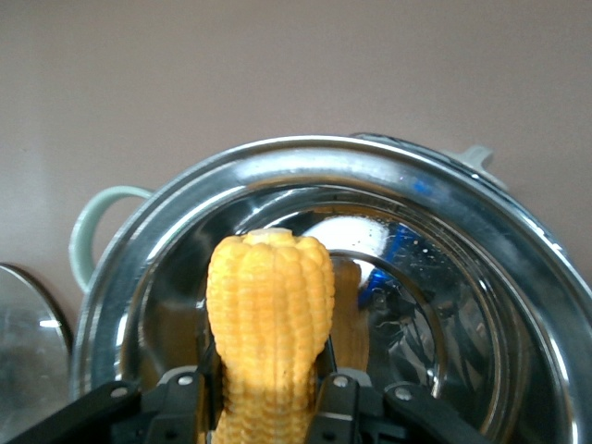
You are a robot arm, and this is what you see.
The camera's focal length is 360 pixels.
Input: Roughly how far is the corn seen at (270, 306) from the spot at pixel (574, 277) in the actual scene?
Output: Roughly 10.4 centimeters
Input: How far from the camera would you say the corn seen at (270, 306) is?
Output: Roughly 12.3 centimeters
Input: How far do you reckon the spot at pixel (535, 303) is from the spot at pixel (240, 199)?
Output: Roughly 12.9 centimeters
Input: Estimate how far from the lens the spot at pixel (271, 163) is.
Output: Roughly 15.5 centimeters
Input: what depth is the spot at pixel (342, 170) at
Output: Roughly 14.8 centimeters
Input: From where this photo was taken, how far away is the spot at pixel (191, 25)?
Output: Roughly 32.1 centimeters
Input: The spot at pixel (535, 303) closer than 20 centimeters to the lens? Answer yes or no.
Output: Yes
